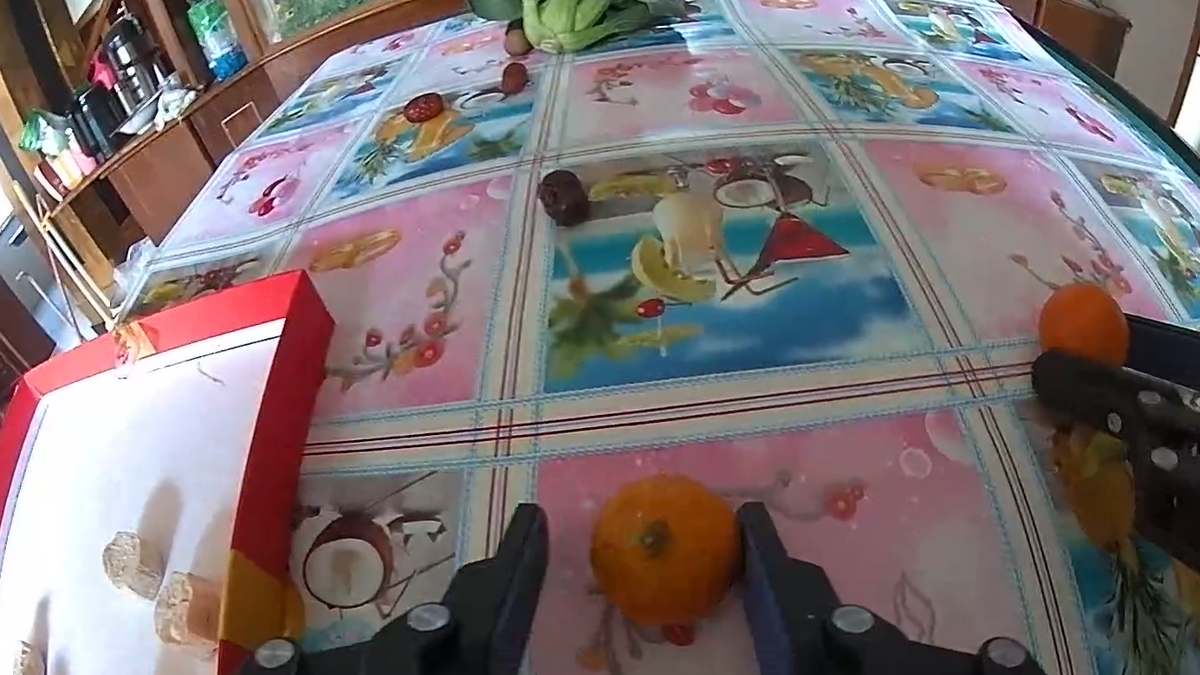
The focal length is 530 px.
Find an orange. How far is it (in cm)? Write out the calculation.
Position in the image: (664, 542)
Opposite edges: (590, 550), (739, 550)
Span in the image = 739 - 590 = 149 px
True span ≈ 3.1 cm
Depth = focal length · true span / span in the image = 530 · 3.1 / 149 = 11.0 cm
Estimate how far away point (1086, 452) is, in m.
0.122
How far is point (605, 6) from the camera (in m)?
0.319
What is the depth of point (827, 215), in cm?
19.3
